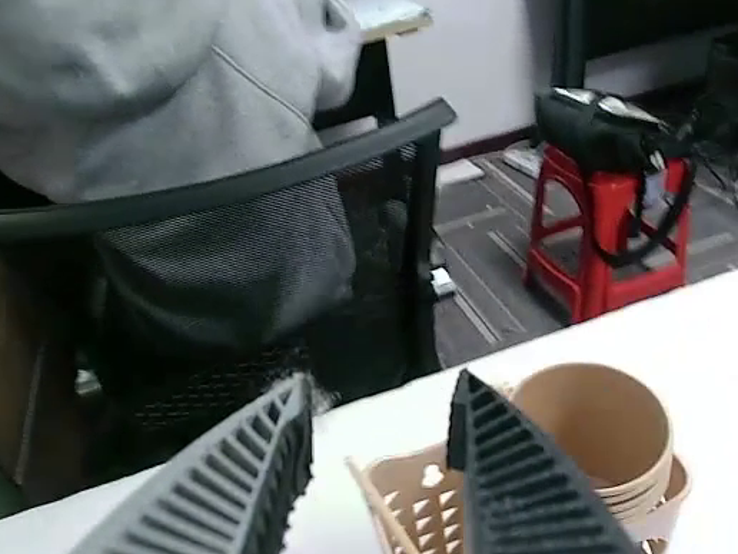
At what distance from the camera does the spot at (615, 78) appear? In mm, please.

roughly 2402 mm

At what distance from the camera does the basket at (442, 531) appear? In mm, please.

roughly 365 mm

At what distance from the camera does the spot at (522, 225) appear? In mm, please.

roughly 2107 mm

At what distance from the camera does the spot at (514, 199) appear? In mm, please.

roughly 2248 mm

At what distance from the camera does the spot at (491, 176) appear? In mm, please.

roughly 2401 mm

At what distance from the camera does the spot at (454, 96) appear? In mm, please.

roughly 2354 mm

